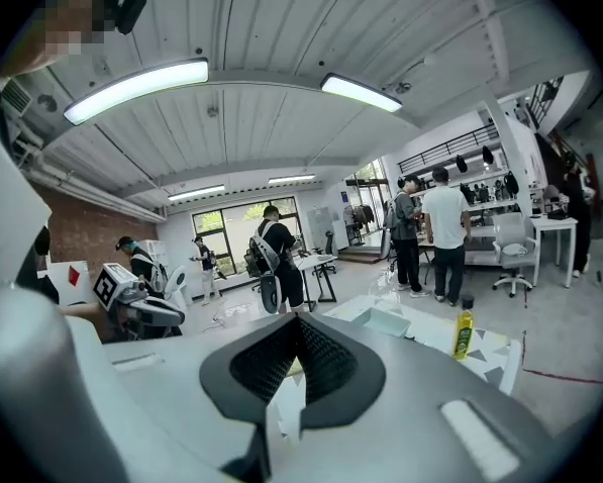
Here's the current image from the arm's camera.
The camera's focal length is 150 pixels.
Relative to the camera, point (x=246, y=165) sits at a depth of 2.77m.
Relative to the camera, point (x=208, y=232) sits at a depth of 4.37m.
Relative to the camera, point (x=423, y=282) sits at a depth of 1.96m.
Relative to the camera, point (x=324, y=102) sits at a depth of 1.64m.
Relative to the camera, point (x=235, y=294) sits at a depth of 3.83m.
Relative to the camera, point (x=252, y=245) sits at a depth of 1.64m.
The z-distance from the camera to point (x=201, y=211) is 4.24m.
